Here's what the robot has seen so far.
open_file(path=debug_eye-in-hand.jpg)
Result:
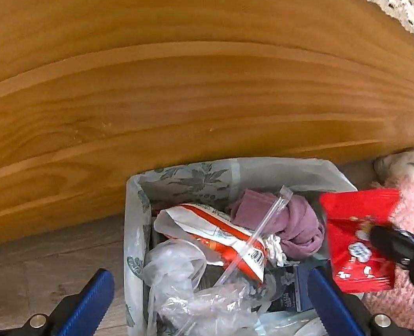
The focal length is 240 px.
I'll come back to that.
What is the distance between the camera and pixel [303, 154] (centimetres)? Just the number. 33.5
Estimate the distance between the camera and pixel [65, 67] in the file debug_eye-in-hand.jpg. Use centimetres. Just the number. 10.2
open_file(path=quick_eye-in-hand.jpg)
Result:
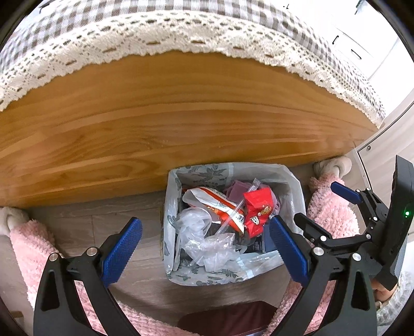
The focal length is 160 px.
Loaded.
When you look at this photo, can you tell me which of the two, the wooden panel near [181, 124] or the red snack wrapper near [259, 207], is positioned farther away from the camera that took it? red snack wrapper
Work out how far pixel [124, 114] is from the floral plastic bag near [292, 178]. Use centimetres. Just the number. 31.4
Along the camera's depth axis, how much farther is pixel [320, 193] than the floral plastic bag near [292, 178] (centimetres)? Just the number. 14.9
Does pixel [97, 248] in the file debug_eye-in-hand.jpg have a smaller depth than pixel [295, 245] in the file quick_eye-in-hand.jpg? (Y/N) N
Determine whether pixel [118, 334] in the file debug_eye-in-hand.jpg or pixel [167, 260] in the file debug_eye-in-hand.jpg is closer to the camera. pixel [167, 260] in the file debug_eye-in-hand.jpg
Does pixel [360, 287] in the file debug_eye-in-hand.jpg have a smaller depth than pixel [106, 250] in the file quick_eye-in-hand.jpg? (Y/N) N
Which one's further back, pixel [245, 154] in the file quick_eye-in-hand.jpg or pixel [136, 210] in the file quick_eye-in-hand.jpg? pixel [136, 210] in the file quick_eye-in-hand.jpg
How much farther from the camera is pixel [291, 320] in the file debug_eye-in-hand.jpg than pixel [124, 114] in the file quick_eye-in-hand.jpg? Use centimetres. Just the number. 10.2
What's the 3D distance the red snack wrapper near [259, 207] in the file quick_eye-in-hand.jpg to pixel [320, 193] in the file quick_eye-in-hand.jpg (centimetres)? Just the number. 35.0
